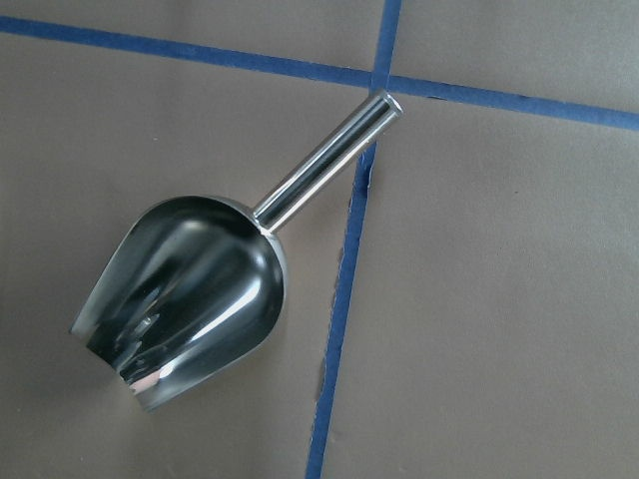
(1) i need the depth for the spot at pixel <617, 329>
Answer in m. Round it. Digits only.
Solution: 0.29
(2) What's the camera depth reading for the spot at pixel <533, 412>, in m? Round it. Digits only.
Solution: 0.30
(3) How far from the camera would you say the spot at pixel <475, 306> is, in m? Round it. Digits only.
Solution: 0.30
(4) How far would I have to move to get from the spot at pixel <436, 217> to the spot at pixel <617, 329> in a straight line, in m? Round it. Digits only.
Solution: 0.14
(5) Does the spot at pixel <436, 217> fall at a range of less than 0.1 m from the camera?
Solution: no
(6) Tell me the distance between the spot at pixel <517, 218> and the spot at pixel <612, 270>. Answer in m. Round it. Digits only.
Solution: 0.07
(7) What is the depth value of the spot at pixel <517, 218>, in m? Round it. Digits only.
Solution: 0.29
